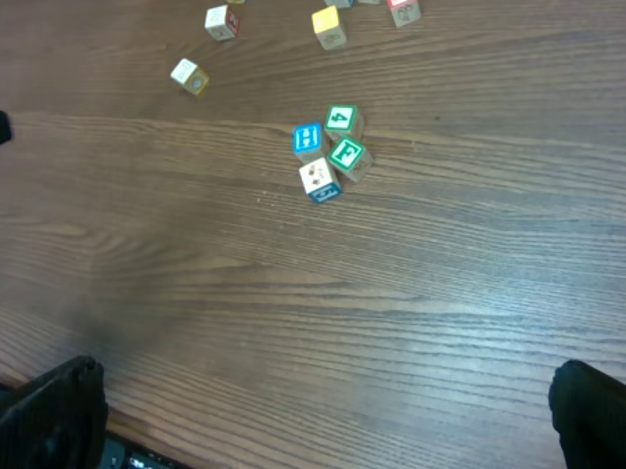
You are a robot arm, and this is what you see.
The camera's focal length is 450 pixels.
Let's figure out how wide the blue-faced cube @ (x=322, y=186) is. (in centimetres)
About 3.3 centimetres across.
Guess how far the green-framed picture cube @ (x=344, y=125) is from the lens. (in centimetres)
About 45.4 centimetres from the camera.
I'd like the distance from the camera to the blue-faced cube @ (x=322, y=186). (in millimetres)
I'd estimate 442 millimetres.
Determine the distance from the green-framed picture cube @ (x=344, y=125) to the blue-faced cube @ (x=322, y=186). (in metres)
My estimate is 0.067 metres.
